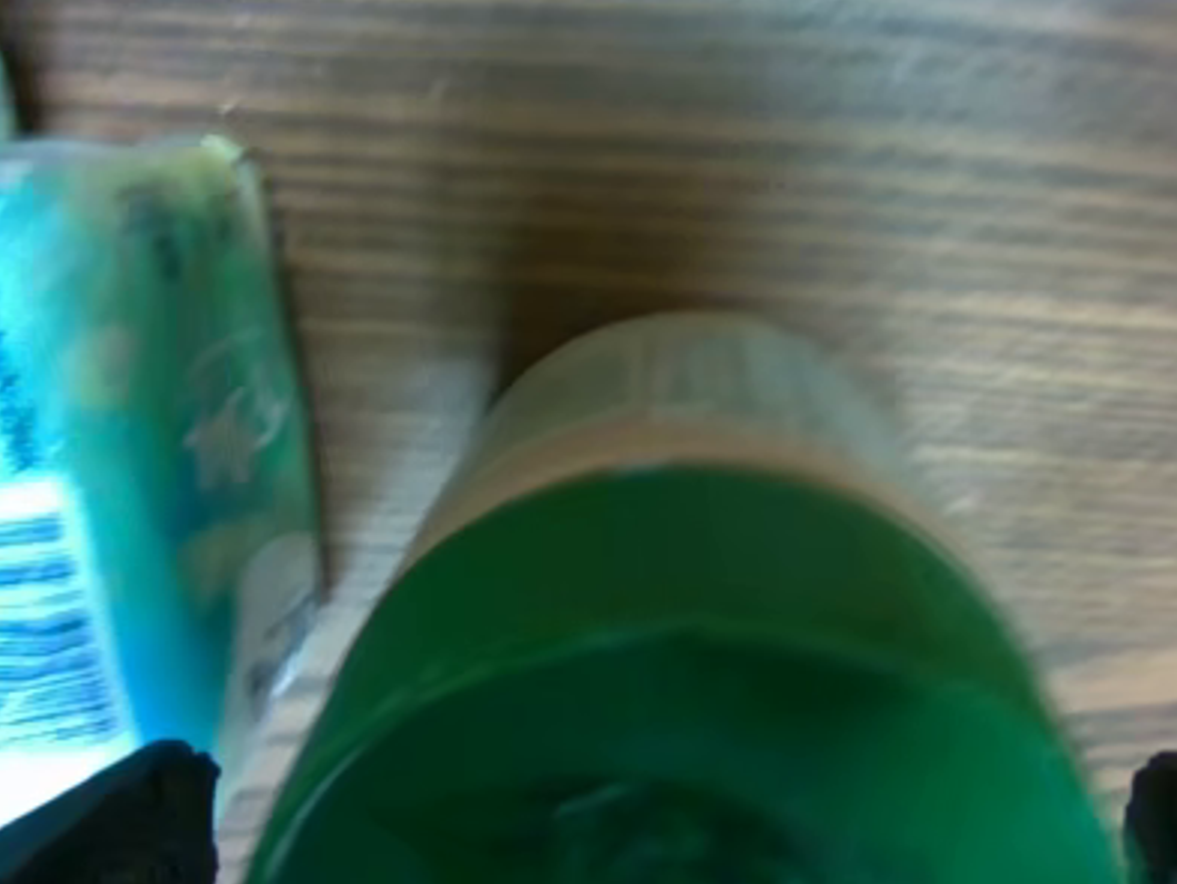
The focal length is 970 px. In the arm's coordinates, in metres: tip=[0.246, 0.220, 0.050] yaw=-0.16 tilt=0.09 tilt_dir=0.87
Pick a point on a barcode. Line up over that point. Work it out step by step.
Barcode: at (7, 585)
Going straight down, the gripper lands at: (678, 538)
Error right in the picture ≈ -0.064 m
Error up in the picture ≈ 0.021 m, after correcting for the viewing angle (in raw pixels, the point is below the landing spot)
Picture right, in the arm's axes = (cos(yaw), sin(yaw)) = (cos(-0.16), sin(-0.16)) = (0.987, -0.159)
Picture up, in the arm's axes = (-sin(yaw), cos(yaw)) = (0.159, 0.987)
Move = error right × picture right + error up × picture up = -0.064 × (0.987, -0.159) + 0.021 × (0.159, 0.987) = (-0.060, 0.031) m
Goal = tip + move = (0.246, 0.220) + (-0.060, 0.031) = (0.186, 0.251) m
Length of the move = √((-0.060)² + 0.031²) = 0.068 m
Lined up already (within 0.02 m)? 0.068 ≥ 0.02, so no
